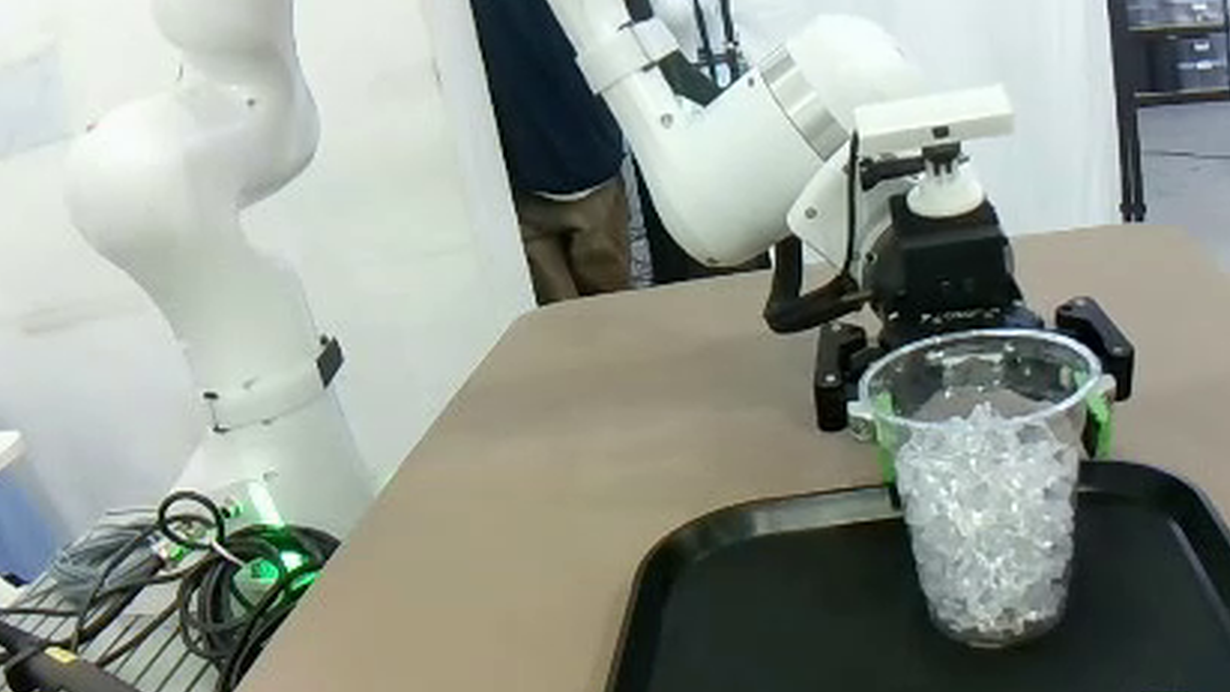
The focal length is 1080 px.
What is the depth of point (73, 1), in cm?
170.6
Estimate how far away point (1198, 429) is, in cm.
55.0
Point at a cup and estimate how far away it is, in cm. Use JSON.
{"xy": [992, 501], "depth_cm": 38.5}
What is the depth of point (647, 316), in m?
0.875
